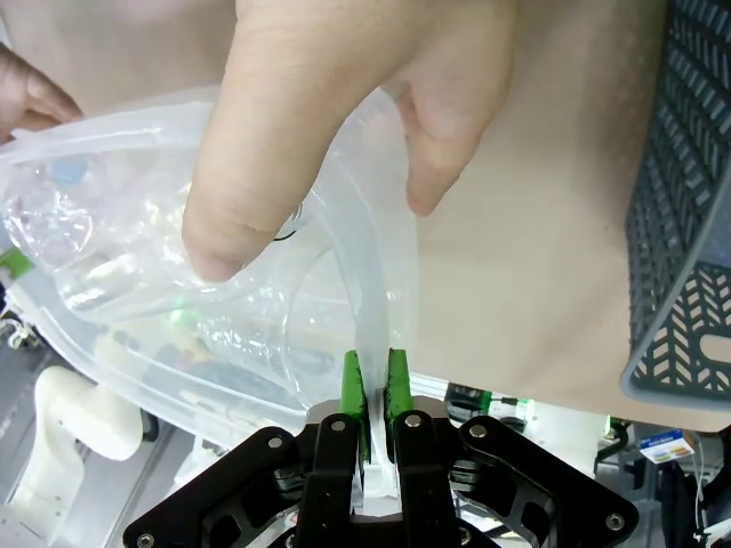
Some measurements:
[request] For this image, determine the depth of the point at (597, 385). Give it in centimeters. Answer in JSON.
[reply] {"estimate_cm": 39.7}
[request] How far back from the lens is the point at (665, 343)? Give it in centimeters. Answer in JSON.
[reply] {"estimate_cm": 21.0}
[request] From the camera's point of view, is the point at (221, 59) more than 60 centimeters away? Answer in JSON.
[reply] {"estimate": false}
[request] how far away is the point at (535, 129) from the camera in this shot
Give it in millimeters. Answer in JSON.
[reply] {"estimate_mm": 231}
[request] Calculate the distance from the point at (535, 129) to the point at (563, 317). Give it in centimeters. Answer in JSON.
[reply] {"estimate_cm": 18.3}
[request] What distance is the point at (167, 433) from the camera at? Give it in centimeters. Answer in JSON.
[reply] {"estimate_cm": 297.3}
